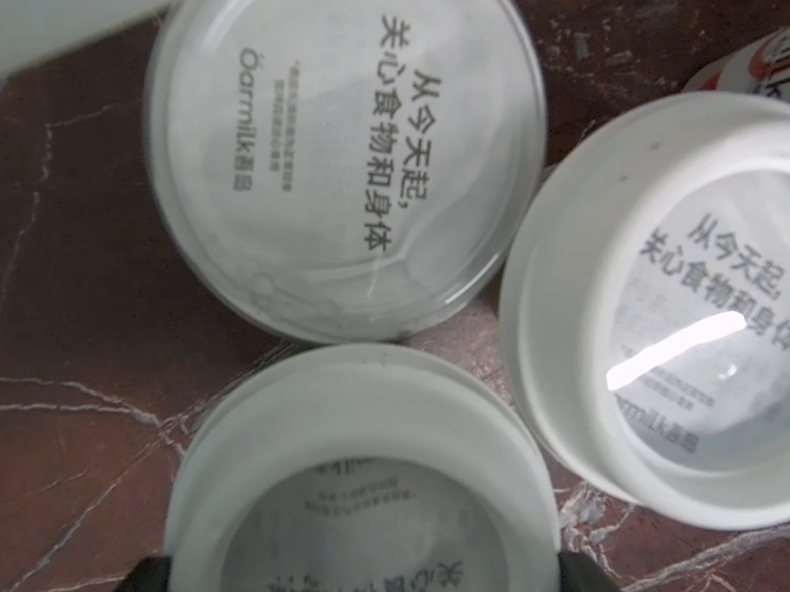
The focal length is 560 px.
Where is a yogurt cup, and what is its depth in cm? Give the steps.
Pixel: (342, 130)
Edge pixels: (164, 219), (537, 66)
Size in the image = sqrt((537 - 164)^2 + (219 - 66)^2) = 403 px
Physical size: about 7.1 cm
Depth = focal length * physical size / size in the image = 560 * 7.1 / 403 = 9.9 cm
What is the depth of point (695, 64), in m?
0.16
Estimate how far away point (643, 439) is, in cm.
9.8
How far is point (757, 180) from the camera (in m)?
0.09
